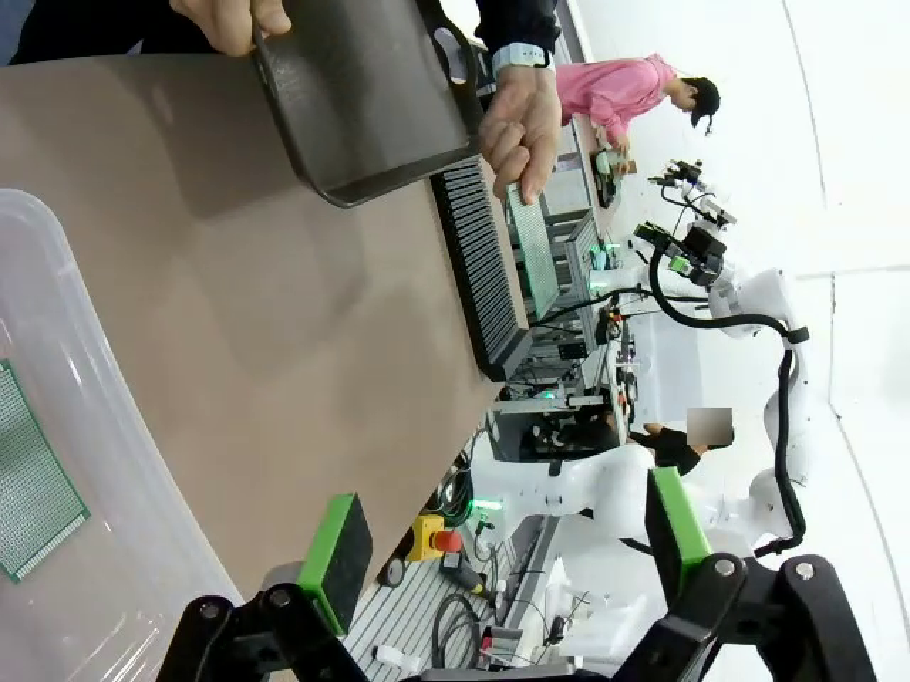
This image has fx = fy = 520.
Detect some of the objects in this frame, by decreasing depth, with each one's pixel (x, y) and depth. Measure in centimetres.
1. white wristwatch: [521, 54]; 43.6 cm
2. clear plastic bin: [108, 601]; 27.6 cm

